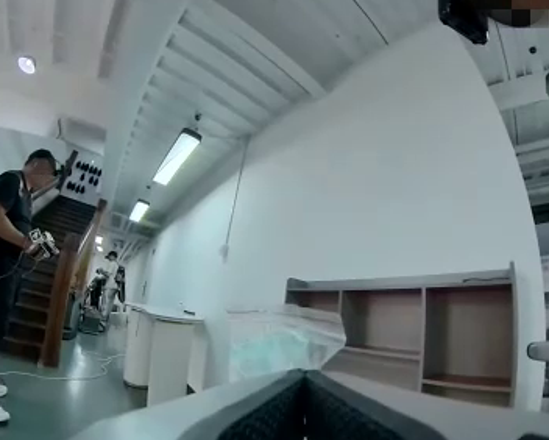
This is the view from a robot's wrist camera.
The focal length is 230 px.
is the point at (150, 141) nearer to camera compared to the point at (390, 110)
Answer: no
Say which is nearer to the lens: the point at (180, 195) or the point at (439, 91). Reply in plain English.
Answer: Looks like the point at (439, 91).
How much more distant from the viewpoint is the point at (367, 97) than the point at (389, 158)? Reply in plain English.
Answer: It's 0.26 meters deeper.
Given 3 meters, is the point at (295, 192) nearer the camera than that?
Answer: yes
